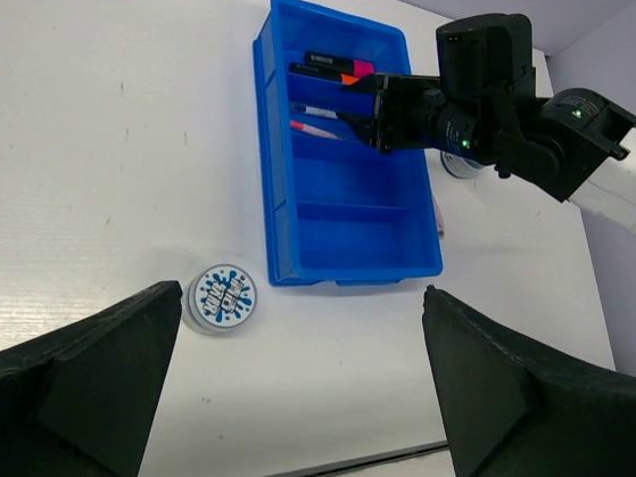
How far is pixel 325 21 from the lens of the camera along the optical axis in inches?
22.53

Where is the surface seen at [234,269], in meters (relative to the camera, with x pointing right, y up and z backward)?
(-0.081, -0.030, -0.438)

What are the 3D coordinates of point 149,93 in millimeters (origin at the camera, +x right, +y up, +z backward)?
(-196, 168, -518)

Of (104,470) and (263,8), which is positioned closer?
(104,470)

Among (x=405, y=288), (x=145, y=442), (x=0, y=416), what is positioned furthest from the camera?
(x=405, y=288)

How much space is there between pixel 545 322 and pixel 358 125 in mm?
467

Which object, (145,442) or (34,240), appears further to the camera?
(34,240)

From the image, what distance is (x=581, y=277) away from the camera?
2.591ft

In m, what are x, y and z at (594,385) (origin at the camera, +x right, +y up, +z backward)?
(0.042, -0.022, -0.067)

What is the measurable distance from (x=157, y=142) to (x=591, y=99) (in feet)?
1.406

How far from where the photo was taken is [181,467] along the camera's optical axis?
43.4 cm

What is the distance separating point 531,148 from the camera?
35.3 cm

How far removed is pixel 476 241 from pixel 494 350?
2.097ft

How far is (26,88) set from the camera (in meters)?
0.460

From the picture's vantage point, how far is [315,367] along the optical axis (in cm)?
52.3

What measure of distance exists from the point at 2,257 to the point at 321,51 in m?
0.463

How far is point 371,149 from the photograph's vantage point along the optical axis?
587 mm

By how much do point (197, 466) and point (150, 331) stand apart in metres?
0.383

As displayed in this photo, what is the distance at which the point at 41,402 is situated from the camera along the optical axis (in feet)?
0.248

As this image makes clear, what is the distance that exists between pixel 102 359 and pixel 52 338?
0.011 meters

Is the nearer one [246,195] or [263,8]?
[246,195]

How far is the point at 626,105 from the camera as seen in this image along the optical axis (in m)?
0.820

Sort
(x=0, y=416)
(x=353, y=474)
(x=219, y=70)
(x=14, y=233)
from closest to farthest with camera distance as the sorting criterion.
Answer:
(x=0, y=416) → (x=14, y=233) → (x=353, y=474) → (x=219, y=70)
